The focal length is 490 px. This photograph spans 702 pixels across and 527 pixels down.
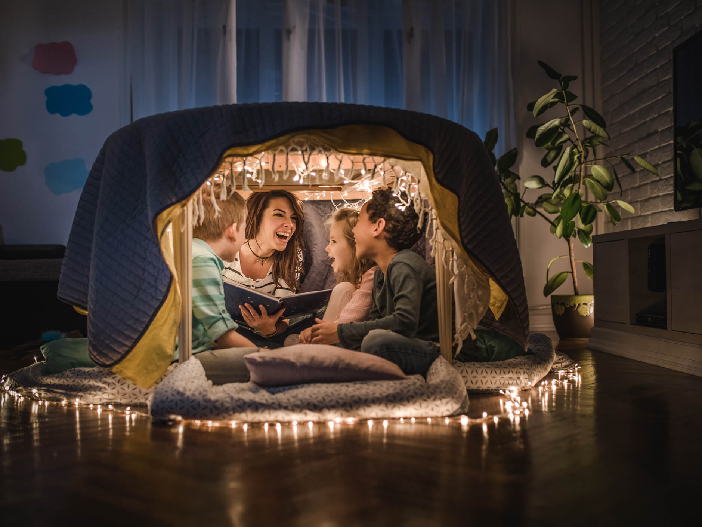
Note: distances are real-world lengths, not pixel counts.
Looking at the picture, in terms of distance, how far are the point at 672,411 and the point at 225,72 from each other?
10.5 feet

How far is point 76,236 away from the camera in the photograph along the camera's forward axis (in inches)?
61.2

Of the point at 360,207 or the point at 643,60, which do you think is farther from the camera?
the point at 643,60

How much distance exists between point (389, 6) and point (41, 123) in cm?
263

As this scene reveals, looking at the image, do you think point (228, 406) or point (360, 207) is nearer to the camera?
point (228, 406)

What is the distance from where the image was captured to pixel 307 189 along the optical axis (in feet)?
6.55

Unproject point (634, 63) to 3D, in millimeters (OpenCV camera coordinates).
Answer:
(1801, -1273, 3072)

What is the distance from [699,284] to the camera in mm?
1828

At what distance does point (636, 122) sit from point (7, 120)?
428cm

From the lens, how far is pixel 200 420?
1241 millimetres

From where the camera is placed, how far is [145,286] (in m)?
1.33

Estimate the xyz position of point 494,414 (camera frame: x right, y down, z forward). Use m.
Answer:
(0.38, 0.40, 1.30)

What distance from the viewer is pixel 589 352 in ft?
7.93

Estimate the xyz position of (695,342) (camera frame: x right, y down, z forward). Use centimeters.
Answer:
(133, 31, 186)

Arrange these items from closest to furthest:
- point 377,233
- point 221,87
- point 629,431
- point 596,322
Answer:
1. point 629,431
2. point 377,233
3. point 596,322
4. point 221,87

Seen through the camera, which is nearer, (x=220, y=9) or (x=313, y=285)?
(x=313, y=285)

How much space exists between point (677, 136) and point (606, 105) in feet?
4.12

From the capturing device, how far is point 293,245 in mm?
1955

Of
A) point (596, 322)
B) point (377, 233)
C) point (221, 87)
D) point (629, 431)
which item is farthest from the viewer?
point (221, 87)

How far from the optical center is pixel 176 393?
49.8 inches

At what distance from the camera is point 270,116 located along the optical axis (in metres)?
1.29

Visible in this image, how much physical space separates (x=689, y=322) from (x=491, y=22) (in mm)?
2464

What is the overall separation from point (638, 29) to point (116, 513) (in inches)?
143
